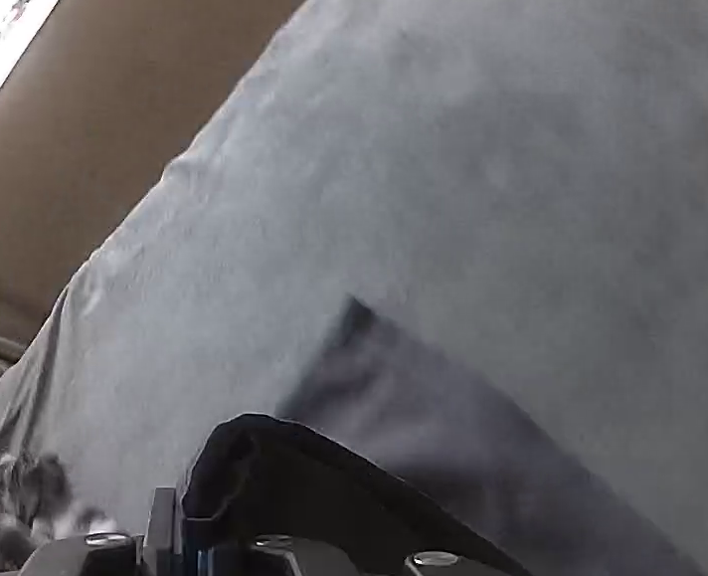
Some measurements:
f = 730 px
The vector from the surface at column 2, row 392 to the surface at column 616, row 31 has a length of 83.2 cm.
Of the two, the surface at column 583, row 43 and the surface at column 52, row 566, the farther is the surface at column 583, row 43.
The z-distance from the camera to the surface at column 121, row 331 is 68.7 cm.
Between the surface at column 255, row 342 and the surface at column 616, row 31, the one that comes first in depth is the surface at column 616, row 31.
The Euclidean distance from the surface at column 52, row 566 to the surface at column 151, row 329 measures 57.7 cm.
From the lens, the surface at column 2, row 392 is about 88.1 cm away.
